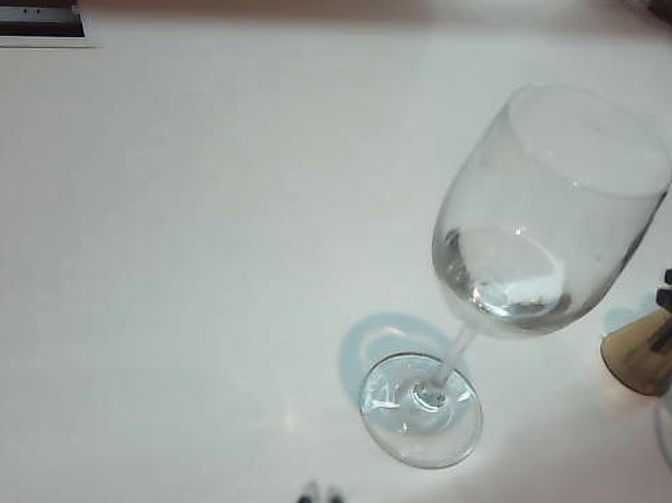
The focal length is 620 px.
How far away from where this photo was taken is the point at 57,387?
329mm

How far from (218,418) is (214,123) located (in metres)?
0.250

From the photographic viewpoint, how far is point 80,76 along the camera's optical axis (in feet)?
1.635

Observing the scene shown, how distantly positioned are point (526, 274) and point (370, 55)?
17.21 inches

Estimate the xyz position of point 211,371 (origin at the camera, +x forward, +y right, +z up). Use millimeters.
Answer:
(352, -69, -67)

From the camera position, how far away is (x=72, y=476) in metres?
0.301

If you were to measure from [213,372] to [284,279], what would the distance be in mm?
82

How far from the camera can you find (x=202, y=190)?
44.5cm

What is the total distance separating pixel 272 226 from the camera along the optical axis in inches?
17.20

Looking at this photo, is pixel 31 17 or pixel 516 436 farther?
pixel 31 17

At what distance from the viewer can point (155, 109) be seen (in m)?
0.492

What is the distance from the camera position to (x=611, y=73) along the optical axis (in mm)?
714

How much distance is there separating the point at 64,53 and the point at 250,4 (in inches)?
7.60

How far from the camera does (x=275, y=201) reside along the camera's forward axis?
45.3 centimetres

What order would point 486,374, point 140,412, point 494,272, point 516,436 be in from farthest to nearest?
point 486,374
point 516,436
point 140,412
point 494,272

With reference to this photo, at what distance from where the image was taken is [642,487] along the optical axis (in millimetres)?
358

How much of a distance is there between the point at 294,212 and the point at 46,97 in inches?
7.85

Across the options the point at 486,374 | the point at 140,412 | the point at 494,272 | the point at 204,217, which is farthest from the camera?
the point at 204,217

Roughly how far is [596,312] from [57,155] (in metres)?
0.393

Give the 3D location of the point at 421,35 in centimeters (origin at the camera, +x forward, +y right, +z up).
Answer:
(66.8, 9.1, 23.0)

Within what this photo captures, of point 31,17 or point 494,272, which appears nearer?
point 494,272

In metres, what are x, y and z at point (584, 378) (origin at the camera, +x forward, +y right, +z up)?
(0.405, 0.165, -0.084)

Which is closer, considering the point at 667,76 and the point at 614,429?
the point at 614,429
